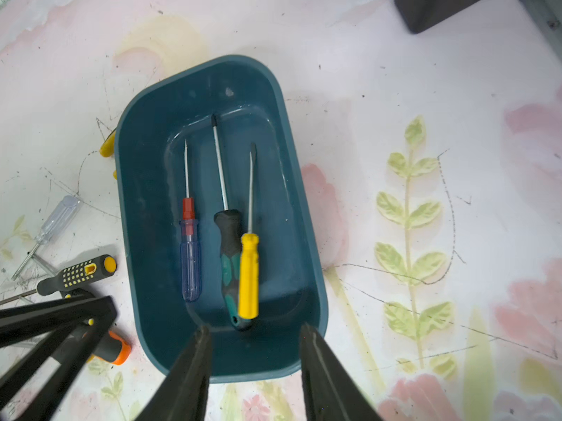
Q1. From the camera's view, a person staring at the dark-handled screwdriver at [98, 268] hears 'look at the green-handled screwdriver at [227, 218]'. Which way do they turn, left or right?
A1. right

Q2. Pushing the dark-handled screwdriver at [98, 268] in a straight line until it touches the green-handled screwdriver at [227, 218]: which way does the dark-handled screwdriver at [98, 268] travel in the camera's view, right or left?
A2. right

